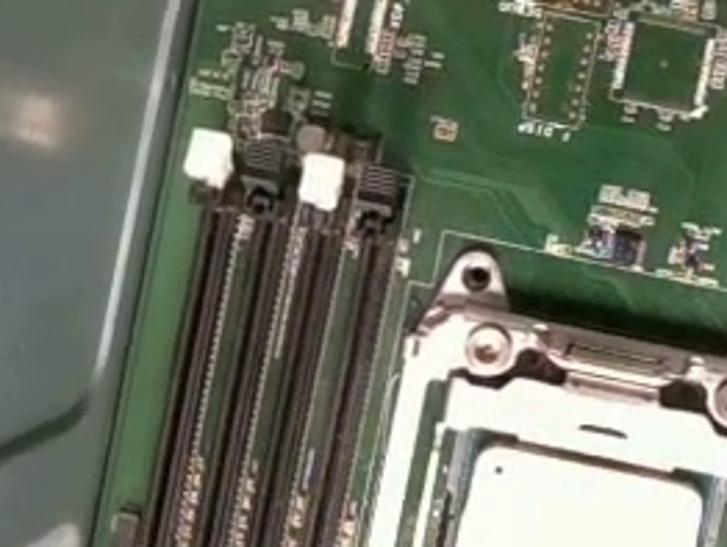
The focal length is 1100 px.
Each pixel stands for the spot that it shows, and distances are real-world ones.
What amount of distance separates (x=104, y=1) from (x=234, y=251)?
0.054 meters

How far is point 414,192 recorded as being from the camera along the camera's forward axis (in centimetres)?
20.6

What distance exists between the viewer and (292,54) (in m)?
0.208

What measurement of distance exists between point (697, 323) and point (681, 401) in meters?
0.015

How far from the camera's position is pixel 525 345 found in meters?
0.200

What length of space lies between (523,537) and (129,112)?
0.104 metres

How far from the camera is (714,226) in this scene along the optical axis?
19.7 centimetres

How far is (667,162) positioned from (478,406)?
57 mm

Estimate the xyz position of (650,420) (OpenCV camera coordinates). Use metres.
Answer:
(0.052, 0.027, 0.196)

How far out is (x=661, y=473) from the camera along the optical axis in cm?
19.6

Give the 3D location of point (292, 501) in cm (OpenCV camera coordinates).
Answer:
(-1.3, 4.3, 21.3)

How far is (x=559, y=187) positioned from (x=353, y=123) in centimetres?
4.0

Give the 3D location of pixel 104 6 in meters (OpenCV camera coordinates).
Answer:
(-0.041, -0.043, 0.179)

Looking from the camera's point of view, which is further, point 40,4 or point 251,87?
point 251,87

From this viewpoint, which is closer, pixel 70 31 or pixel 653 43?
pixel 70 31

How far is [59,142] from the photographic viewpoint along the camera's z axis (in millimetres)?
177

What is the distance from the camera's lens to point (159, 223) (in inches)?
8.47

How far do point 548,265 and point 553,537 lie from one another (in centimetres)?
4.9

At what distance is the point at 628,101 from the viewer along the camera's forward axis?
0.648ft

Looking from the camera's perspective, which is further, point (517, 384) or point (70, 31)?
point (517, 384)

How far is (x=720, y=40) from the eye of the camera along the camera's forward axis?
0.637 ft
